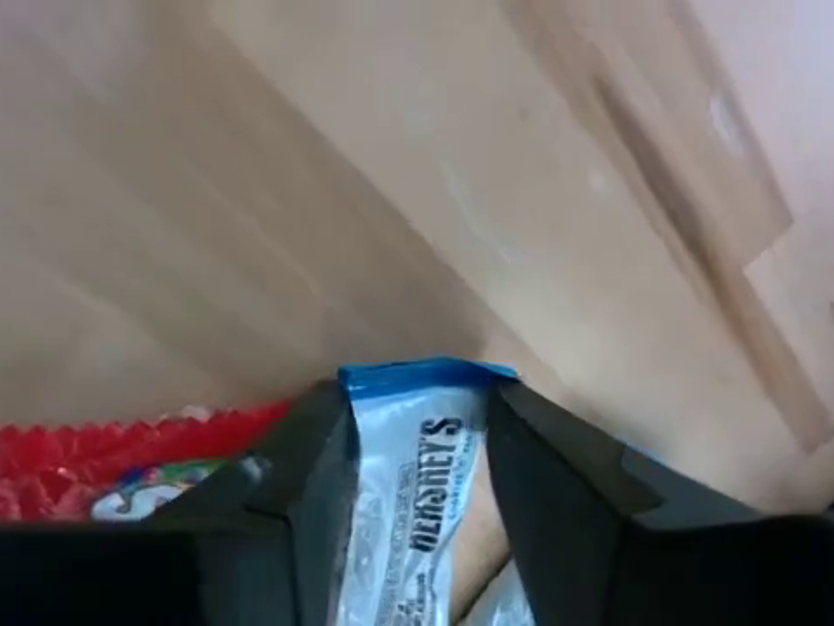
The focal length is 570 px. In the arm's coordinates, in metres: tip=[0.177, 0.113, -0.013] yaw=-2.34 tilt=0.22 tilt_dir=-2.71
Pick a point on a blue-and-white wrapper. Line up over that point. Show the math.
Blue-and-white wrapper: at (417, 479)
Spot straight below the gripper: (429, 406)
Error right in the picture ≈ -0.006 m
Error up in the picture ≈ -0.006 m
Picture right, in the arm's axes = (cos(yaw), sin(yaw)) = (cos(-2.34), sin(-2.34)) = (-0.696, -0.718)
Picture up, in the arm's axes = (-sin(yaw), cos(yaw)) = (0.718, -0.696)
Move = error right · picture right + error up · picture up = -0.006 · (-0.696, -0.718) + (-0.006) · (0.718, -0.696) = (0.000, 0.008) m
New position = tip + move = (0.177, 0.113) + (0.000, 0.008) = (0.177, 0.121) m
Length of the move = √(0.000² + 0.008²) = 0.008 m
Already lined up (within 0.02 m)? 0.008 < 0.02, so yes
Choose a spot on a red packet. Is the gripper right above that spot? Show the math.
Red packet: at (84, 470)
Spot straight below the gripper: (429, 406)
Error right in the picture ≈ -0.057 m
Error up in the picture ≈ 0.006 m (as if seen from straight overhead; perspective puts the point's pixel below the landing spot)
Picture right, in the arm's axes = (cos(yaw), sin(yaw)) = (cos(-2.34), sin(-2.34)) = (-0.696, -0.718)
Picture up, in the arm's axes = (-sin(yaw), cos(yaw)) = (0.718, -0.696)
Move = error right · picture right + error up · picture up = -0.057 · (-0.696, -0.718) + 0.006 · (0.718, -0.696) = (0.044, 0.037) m
New position = tip + move = (0.177, 0.113) + (0.044, 0.037) = (0.221, 0.150) m
Length of the move = √(0.044² + 0.037²) = 0.057 m
Lined up (within 0.02 m)? 0.057 ≥ 0.02, so no
